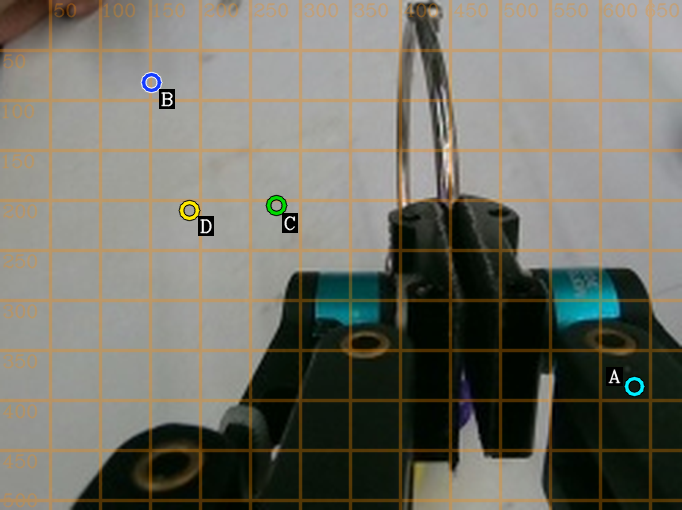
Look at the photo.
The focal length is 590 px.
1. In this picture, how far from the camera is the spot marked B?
Approx. 37.5 centimeters
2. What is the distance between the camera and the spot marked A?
Approx. 6.0 centimeters
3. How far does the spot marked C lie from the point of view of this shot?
Approx. 30.2 centimeters
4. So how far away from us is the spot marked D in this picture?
Approx. 31.4 centimeters
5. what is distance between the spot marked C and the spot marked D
Approx. 4.8 centimeters
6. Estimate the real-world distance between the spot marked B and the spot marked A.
Approx. 37.0 centimeters
